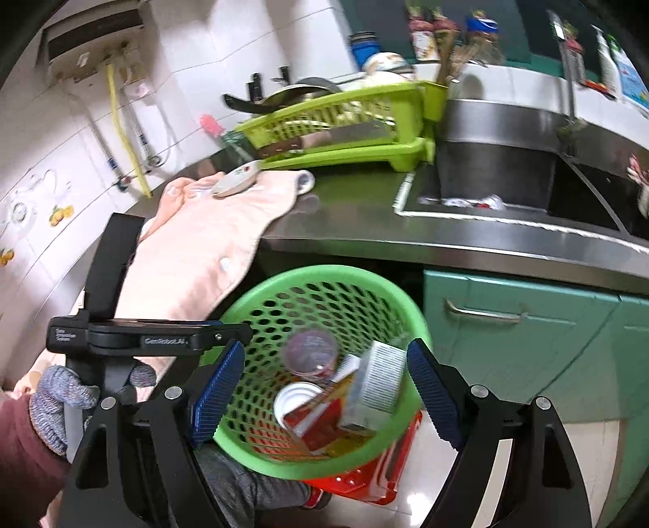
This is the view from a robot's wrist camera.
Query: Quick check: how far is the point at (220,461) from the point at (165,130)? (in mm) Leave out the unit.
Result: 990
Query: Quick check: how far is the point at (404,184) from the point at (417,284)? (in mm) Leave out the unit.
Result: 179
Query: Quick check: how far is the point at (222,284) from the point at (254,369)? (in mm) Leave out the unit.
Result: 150
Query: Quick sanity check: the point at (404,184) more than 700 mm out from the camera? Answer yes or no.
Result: No.
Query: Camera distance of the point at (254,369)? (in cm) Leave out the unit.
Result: 35.5
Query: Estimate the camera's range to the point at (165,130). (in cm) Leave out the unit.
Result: 65.7
